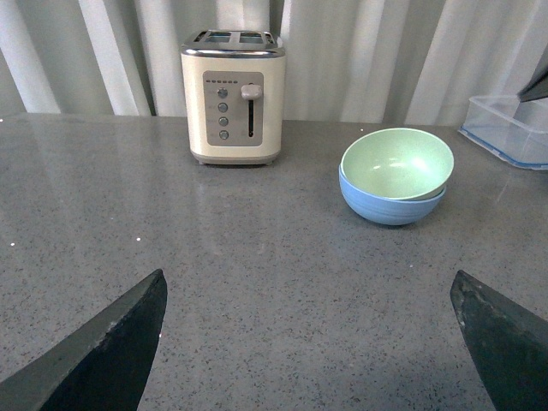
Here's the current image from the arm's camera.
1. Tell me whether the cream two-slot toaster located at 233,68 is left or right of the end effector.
left
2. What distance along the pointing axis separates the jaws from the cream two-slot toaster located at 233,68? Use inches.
approximately 16.6 inches
